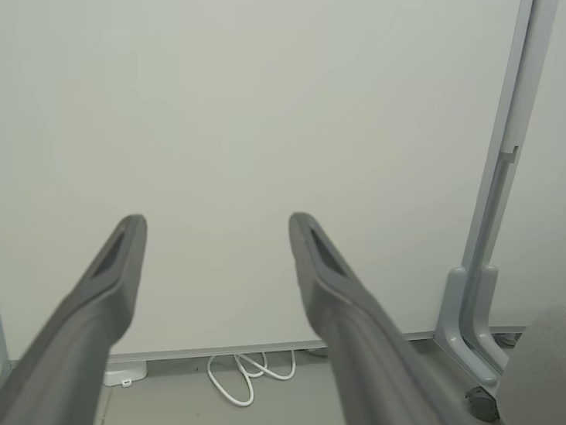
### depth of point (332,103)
68.9 cm.

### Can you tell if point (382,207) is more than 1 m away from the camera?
No.

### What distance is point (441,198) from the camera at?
82.1 cm.

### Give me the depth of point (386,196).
78.5 cm.

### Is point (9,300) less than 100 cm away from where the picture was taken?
Yes.

